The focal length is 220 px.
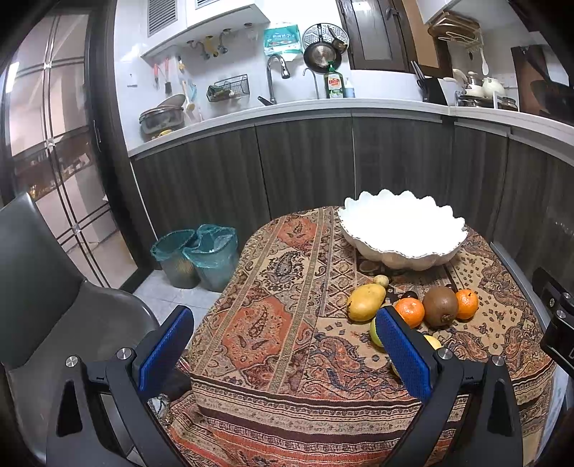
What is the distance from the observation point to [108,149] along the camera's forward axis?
92.7 cm

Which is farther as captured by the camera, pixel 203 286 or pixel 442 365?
pixel 203 286

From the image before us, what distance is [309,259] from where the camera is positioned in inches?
17.20

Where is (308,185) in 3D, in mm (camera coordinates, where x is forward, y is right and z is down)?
(945, 105, -257)

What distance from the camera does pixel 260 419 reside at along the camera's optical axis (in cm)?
18.8

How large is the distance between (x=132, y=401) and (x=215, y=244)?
1.159 metres

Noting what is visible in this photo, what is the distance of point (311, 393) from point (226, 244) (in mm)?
909

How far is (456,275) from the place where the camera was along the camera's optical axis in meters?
0.322

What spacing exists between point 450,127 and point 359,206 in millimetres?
650

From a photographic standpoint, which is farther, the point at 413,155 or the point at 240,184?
the point at 240,184

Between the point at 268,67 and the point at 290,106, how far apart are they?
0.609m

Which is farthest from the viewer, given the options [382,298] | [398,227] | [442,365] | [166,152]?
[166,152]

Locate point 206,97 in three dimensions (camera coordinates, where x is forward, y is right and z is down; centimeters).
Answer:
(129.0, -56.9, -107.7)

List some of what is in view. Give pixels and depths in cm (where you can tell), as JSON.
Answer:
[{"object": "white scalloped bowl", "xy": [402, 230], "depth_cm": 47.1}, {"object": "grey chair", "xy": [47, 287]}, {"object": "kiwi", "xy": [440, 305], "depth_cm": 23.5}, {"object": "dark cabinets", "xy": [305, 165], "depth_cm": 89.8}, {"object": "mango", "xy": [364, 302], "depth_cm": 28.3}]

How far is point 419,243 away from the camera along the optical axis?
1.378ft

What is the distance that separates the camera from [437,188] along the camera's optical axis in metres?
0.794

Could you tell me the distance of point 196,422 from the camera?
7.33 inches

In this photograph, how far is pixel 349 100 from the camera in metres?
0.690
